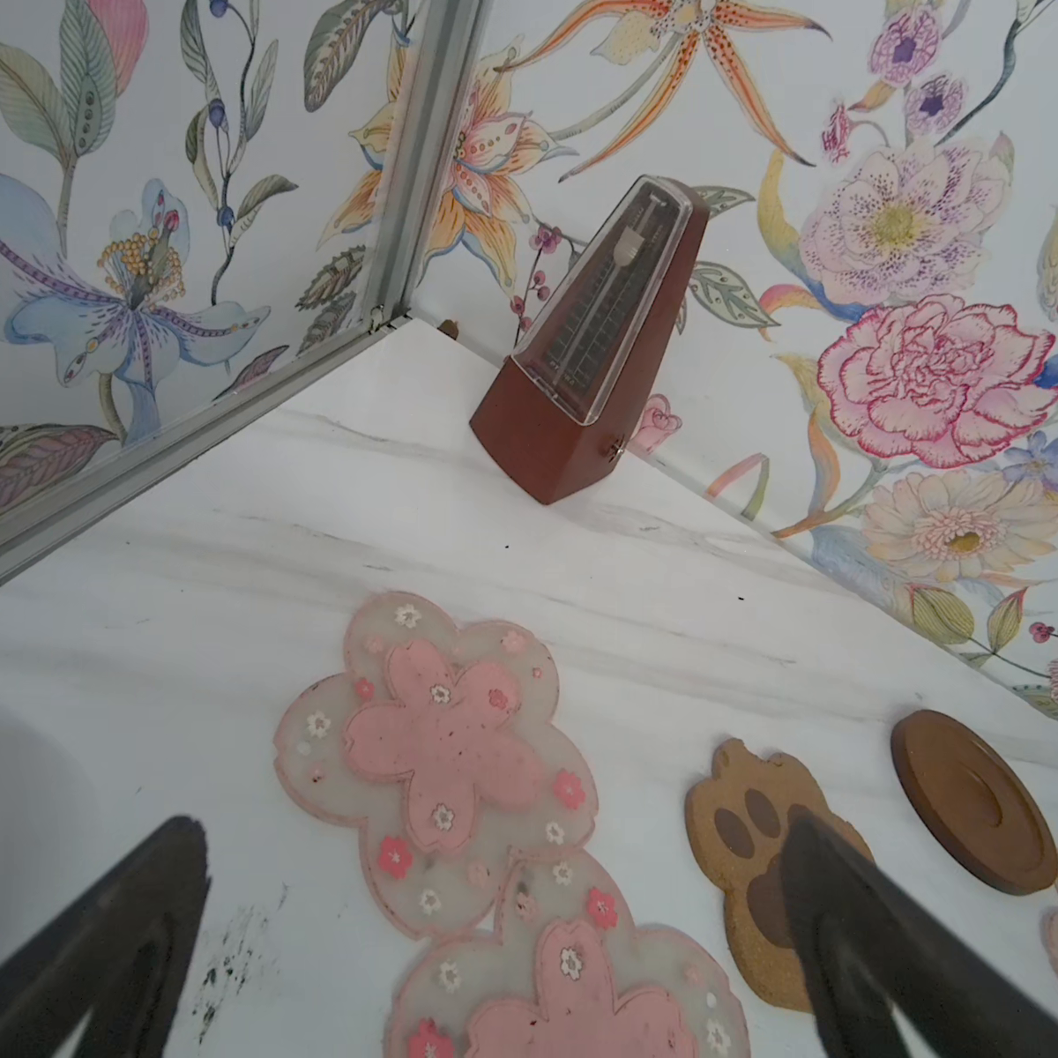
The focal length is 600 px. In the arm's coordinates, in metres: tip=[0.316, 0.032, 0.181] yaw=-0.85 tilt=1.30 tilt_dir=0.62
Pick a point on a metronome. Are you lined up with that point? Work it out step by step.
Metronome: pixel (558, 413)
Spot straight below the gripper: (314, 1042)
Gap right in the picture ≈ 0.092 m
Gap up in the picture ≈ 0.311 m
Picture right, in the arm's axes = (cos(yaw), sin(yaw)) = (cos(-0.85), sin(-0.85)) = (0.660, -0.751)
Picture up, in the arm's axes = (-sin(yaw), cos(yaw)) = (0.751, 0.660)
Move = gap right × picture right + gap up × picture up = 0.092 × (0.660, -0.751) + 0.311 × (0.751, 0.660) = (0.294, 0.136) m
New position = tip + move = (0.316, 0.032) + (0.294, 0.136) = (0.610, 0.168) m
Distance to move = √(0.294² + 0.136²) = 0.324 m
Lined up (within 0.02 m)? 0.324 ≥ 0.02, so no
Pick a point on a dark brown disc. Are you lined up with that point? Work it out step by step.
Dark brown disc: pixel (975, 806)
Spot straight below the gripper: (314, 1042)
Gap right in the picture ≈ 0.399 m
Gap up in the picture ≈ 0.124 m
Picture right, in the arm's axes = (cos(yaw), sin(yaw)) = (cos(-0.85), sin(-0.85)) = (0.660, -0.751)
Picture up, in the arm's axes = (-sin(yaw), cos(yaw)) = (0.751, 0.660)
Move = gap right × picture right + gap up × picture up = 0.399 × (0.660, -0.751) + 0.124 × (0.751, 0.660) = (0.356, -0.218) m
New position = tip + move = (0.316, 0.032) + (0.356, -0.218) = (0.672, -0.186) m
Distance to move = √(0.356² + (-0.218)²) = 0.417 m
Lined up (within 0.02 m)? 0.417 ≥ 0.02, so no
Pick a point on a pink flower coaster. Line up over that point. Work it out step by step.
Pink flower coaster: pixel (423, 751)
Spot straight below the gripper: (314, 1042)
Gap right in the picture ≈ 0.030 m
Gap up in the picture ≈ 0.101 m
Picture right, in the arm's axes = (cos(yaw), sin(yaw)) = (cos(-0.85), sin(-0.85)) = (0.660, -0.751)
Picture up, in the arm's axes = (-sin(yaw), cos(yaw)) = (0.751, 0.660)
Move = gap right × picture right + gap up × picture up = 0.030 × (0.660, -0.751) + 0.101 × (0.751, 0.660) = (0.096, 0.044) m
New position = tip + move = (0.316, 0.032) + (0.096, 0.044) = (0.412, 0.076) m
Distance to move = √(0.096² + 0.044²) = 0.106 m
Lined up before moving (within 0.02 m)? 0.106 ≥ 0.02, so no
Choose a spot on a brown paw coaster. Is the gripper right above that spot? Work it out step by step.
Brown paw coaster: pixel (741, 802)
Spot straight below the gripper: (314, 1042)
Gap right in the picture ≈ 0.210 m
Gap up in the picture ≈ 0.102 m
Picture right, in the arm's axes = (cos(yaw), sin(yaw)) = (cos(-0.85), sin(-0.85)) = (0.660, -0.751)
Picture up, in the arm's axes = (-sin(yaw), cos(yaw)) = (0.751, 0.660)
Move = gap right × picture right + gap up × picture up = 0.210 × (0.660, -0.751) + 0.102 × (0.751, 0.660) = (0.215, -0.090) m
New position = tip + move = (0.316, 0.032) + (0.215, -0.090) = (0.531, -0.058) m
Distance to move = √(0.215² + (-0.090)²) = 0.233 m
Lined up (within 0.02 m)? 0.233 ≥ 0.02, so no
